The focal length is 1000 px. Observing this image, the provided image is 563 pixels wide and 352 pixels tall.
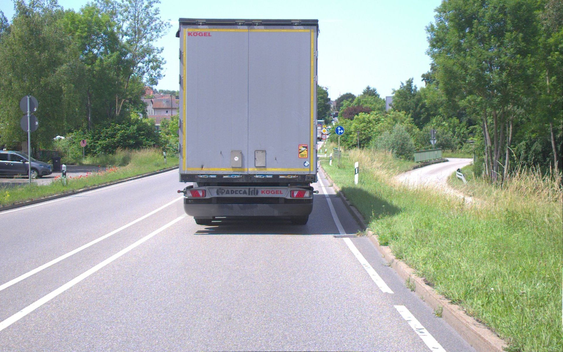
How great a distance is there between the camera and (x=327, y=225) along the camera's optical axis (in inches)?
825

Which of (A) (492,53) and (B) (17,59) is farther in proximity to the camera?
(B) (17,59)

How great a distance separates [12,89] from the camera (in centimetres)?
7996

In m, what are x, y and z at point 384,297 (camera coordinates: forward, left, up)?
(10.76, -1.12, -1.33)

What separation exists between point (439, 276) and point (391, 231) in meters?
5.31

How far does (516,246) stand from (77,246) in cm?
697

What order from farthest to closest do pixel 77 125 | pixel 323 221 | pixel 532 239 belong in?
1. pixel 77 125
2. pixel 323 221
3. pixel 532 239

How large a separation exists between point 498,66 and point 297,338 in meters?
51.4

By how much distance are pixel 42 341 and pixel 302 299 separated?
3.37 metres

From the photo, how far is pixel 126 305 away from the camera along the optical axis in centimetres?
1018

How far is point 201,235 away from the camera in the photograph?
18.5 meters

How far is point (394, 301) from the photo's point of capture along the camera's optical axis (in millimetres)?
10476

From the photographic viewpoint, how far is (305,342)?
8.26 meters

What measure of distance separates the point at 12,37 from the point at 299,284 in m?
72.2

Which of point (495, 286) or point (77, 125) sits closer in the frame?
point (495, 286)

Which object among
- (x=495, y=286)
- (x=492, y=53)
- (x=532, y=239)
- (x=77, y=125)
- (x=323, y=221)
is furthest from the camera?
(x=77, y=125)

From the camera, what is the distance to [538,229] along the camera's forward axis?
568 inches

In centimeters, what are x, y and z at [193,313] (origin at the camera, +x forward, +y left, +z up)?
(962, 83, -134)

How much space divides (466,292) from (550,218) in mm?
5168

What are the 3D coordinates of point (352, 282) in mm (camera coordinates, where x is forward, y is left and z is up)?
(12042, -872, -1313)

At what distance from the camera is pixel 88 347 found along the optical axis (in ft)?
26.0

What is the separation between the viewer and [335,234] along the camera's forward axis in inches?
726

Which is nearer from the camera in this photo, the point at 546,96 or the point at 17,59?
the point at 546,96
